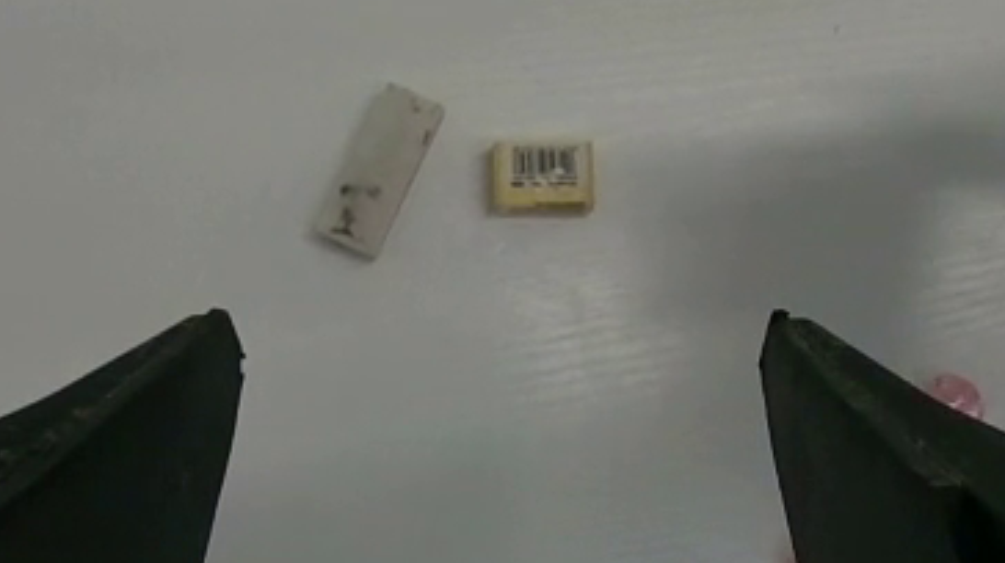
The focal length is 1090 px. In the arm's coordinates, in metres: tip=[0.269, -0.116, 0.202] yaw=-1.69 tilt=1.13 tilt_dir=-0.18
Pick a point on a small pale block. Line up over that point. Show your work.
Small pale block: at (398, 128)
Going straight down, the gripper lands at: (448, 424)
Error right in the image: about -0.017 m
Error up in the image: about 0.092 m
Image right, in the arm's axes = (cos(yaw), sin(yaw)) = (cos(-1.69), sin(-1.69)) = (-0.119, -0.993)
Image up, in the arm's axes = (-sin(yaw), cos(yaw)) = (0.993, -0.119)
Move = error right * image right + error up * image up = -0.017 * (-0.119, -0.993) + 0.092 * (0.993, -0.119) = (0.093, 0.006) m
Goal = tip + move = (0.269, -0.116) + (0.093, 0.006) = (0.362, -0.110) m
Length of the move = sqrt(0.093^2 + 0.006^2) = 0.093 m
Lined up before the move (within 0.02 m)? 0.093 >= 0.02, so no
